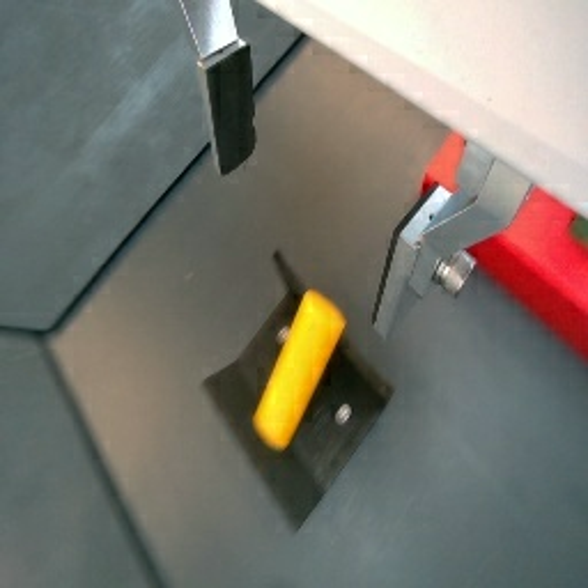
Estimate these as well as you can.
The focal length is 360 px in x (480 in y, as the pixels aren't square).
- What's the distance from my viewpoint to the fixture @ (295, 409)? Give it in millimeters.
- Somewhere near 285 millimeters.
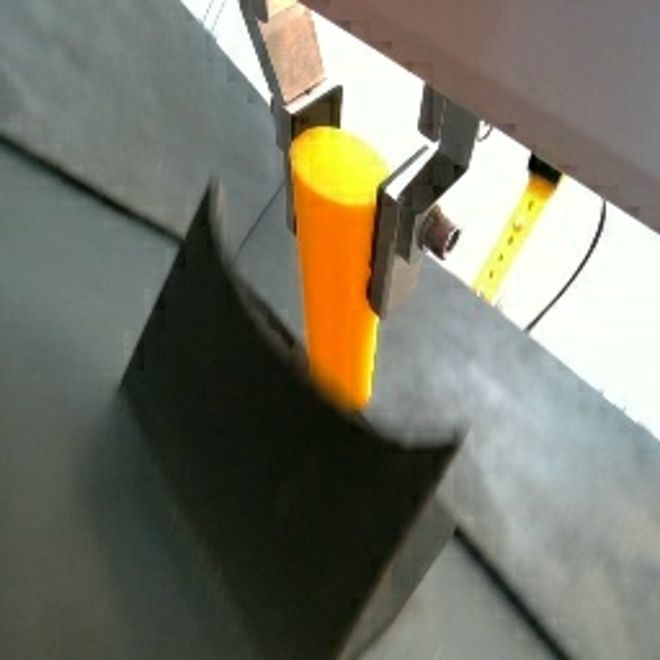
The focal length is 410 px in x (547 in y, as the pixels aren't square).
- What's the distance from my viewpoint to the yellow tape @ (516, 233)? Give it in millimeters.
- Somewhere near 502 millimeters.
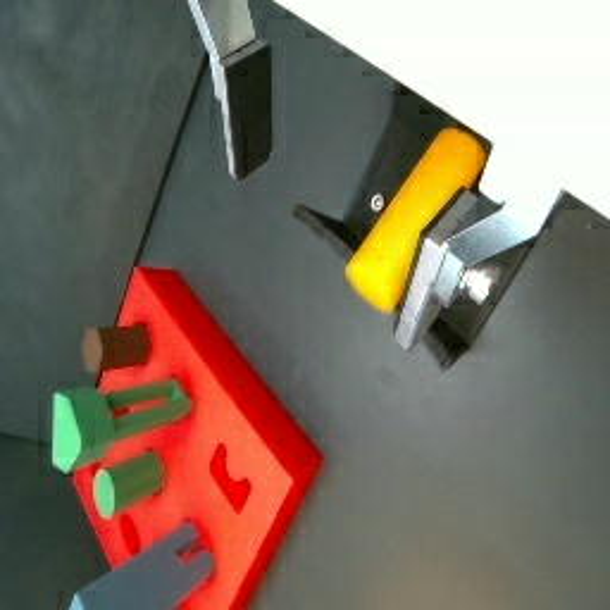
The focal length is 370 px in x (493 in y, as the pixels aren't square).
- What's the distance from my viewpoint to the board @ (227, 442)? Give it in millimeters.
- Somewhere near 312 millimeters.
